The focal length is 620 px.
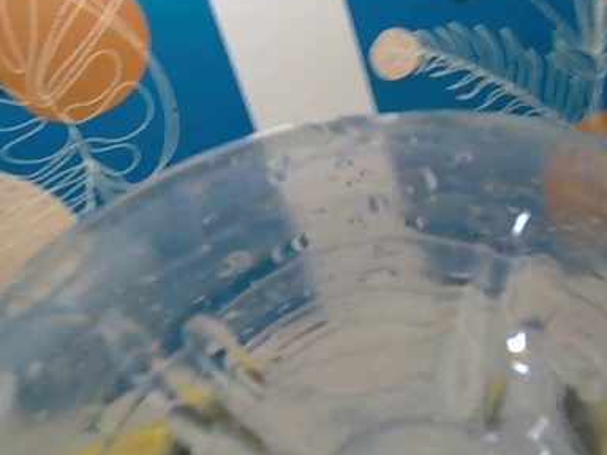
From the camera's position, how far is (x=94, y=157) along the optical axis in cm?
67.2

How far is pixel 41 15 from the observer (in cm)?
62.8

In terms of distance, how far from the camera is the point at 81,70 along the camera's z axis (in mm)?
643

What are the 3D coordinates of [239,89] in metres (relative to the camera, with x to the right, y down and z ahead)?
(-0.063, -0.139, 0.636)

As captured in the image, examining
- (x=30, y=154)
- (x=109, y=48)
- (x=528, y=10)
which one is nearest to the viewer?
(x=528, y=10)

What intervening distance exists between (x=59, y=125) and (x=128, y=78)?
0.294 ft

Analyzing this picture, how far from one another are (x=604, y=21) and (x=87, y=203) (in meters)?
0.566

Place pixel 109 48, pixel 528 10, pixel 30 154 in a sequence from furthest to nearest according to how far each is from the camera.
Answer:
1. pixel 30 154
2. pixel 109 48
3. pixel 528 10

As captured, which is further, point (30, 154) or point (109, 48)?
point (30, 154)

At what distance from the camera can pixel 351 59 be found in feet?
2.027

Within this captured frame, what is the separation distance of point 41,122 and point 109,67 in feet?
0.306

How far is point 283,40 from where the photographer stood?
24.30 inches

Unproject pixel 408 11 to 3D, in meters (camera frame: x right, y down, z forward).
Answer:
(0.103, -0.211, 0.599)

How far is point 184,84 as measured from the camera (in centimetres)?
63.9

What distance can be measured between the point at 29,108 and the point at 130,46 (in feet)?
0.406

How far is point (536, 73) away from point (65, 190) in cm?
50.6

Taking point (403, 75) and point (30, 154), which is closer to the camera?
point (403, 75)

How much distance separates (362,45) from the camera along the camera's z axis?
0.613 m

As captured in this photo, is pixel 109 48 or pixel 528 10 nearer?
pixel 528 10

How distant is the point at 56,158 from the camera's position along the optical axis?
67.5 centimetres

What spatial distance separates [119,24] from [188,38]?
0.067m

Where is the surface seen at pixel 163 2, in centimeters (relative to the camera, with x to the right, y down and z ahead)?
(-13.3, -21.6, 61.5)

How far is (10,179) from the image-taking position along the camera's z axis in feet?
2.253
